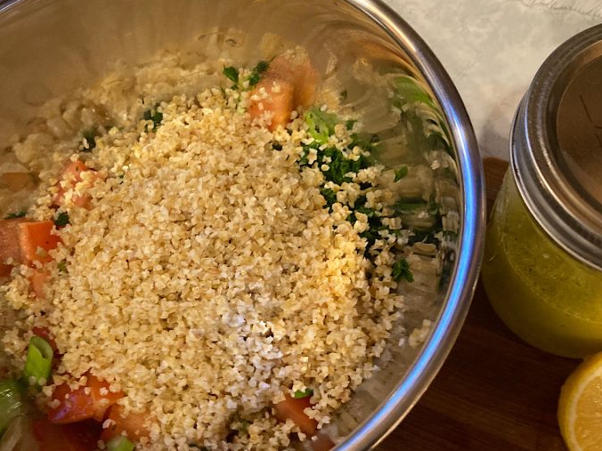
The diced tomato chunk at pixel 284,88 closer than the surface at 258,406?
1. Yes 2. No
2.
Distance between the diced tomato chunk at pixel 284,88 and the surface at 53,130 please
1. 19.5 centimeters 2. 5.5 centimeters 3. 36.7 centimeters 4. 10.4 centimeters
4.
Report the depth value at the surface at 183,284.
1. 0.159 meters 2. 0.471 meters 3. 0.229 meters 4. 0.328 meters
4.
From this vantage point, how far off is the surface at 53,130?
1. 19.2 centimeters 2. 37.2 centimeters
2.
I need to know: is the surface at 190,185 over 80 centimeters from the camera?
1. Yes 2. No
2.
